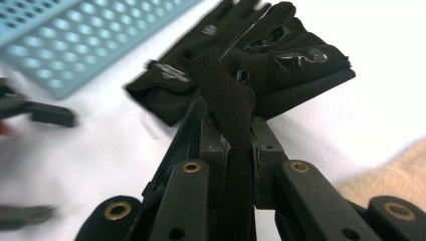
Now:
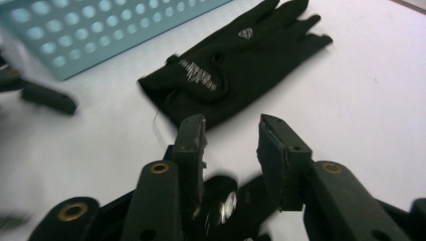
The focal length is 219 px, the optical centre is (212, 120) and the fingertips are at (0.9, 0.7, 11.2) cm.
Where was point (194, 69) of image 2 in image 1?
[169, 68]
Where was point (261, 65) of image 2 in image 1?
[225, 55]
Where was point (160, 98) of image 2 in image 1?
[143, 98]
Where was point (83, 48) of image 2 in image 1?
[74, 68]
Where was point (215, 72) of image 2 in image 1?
[187, 68]
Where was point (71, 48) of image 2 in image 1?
[64, 70]
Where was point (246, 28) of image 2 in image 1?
[208, 26]
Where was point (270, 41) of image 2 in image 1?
[231, 33]
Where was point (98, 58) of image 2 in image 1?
[88, 75]
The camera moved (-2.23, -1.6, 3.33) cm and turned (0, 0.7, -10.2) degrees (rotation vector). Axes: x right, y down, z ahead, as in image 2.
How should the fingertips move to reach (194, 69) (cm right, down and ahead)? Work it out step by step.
Match in image 1: (169, 68)
Lens distortion: small
With the camera's turn undone = (169, 68) rotated by (0, -0.7, 10.2) degrees = (176, 61)
Shift in x = 176 - 194 = -18 px
Pixels from centre = 176 - 212 = -36 px
Depth = (focal length · move right - pixels from centre · move ahead) / shift = (219 · (-2.23) - (-36) · 3.33) / (-18) = (-488.37 - (-119.88)) / (-18) = -368.49 / (-18) = 20.5 cm
Right of the camera = (x - centre x) · depth / focal length = (194 - 212) · 20.5 / 219 = -1.7 cm
Down from the camera = (y - centre y) · depth / focal length = (69 - 120) · 20.5 / 219 = -4.8 cm
From the fingertips = (right, down, depth) - fingertips = (-1.7, -4.8, 20.5) - (0.9, 0.7, 11.2) = (-2.6, -5.5, 9.3) cm
Between the fingers? no
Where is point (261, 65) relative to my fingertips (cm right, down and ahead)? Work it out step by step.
Match in image 1: (225, 55)
Lens distortion: small
With the camera's turn undone = (225, 55) rotated by (0, -0.7, 10.2) degrees = (234, 58)
Shift in x = 234 - 261 = -27 px
Pixels from centre = 234 - 212 = 22 px
Depth = (focal length · move right - pixels from centre · move ahead) / shift = (219 · (-2.23) - 22 · 3.33) / (-27) = (-488.37 - 73.26) / (-27) = -561.63 / (-27) = 20.8 cm
Right of the camera = (x - centre x) · depth / focal length = (261 - 212) · 20.8 / 219 = 4.7 cm
Down from the camera = (y - centre y) · depth / focal length = (65 - 120) · 20.8 / 219 = -5.2 cm
From the fingertips = (right, down, depth) - fingertips = (4.7, -5.2, 20.8) - (0.9, 0.7, 11.2) = (3.8, -5.9, 9.6) cm
Between the fingers? no
